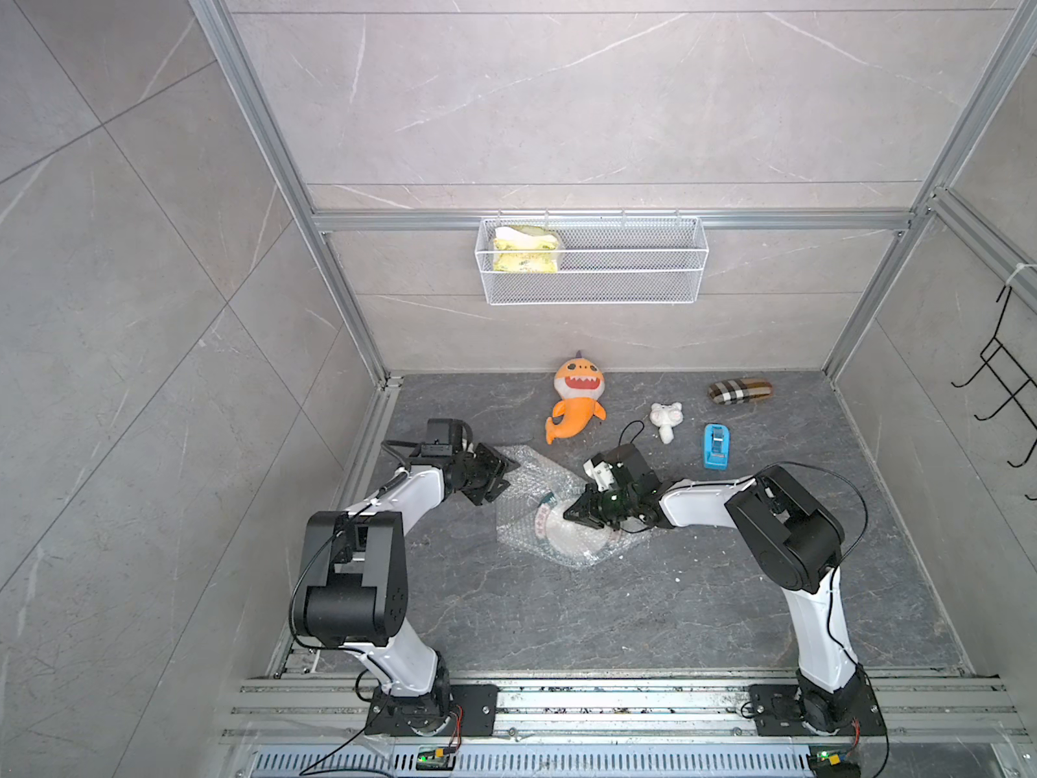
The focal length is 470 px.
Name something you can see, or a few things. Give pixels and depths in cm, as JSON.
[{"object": "small white figurine", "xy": [666, 417], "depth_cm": 109.3}, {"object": "white wire mesh basket", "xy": [521, 262], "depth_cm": 88.2}, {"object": "aluminium mounting rail", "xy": [256, 709], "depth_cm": 76.6}, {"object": "plaid brown pouch", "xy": [739, 390], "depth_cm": 114.2}, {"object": "yellow white cloth in basket", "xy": [519, 249], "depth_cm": 88.8}, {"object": "orange shark plush toy", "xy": [579, 380], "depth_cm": 110.0}]
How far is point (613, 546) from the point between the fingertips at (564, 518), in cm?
11.5
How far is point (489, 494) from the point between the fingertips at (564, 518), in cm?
17.8
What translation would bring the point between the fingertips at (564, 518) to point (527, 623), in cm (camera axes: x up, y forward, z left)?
-16.2, -11.3, 6.2
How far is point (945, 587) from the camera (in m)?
0.907
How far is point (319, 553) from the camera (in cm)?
48.0
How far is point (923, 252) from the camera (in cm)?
95.5
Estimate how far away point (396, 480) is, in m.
0.600
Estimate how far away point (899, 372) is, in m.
1.023
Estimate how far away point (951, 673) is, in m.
0.801
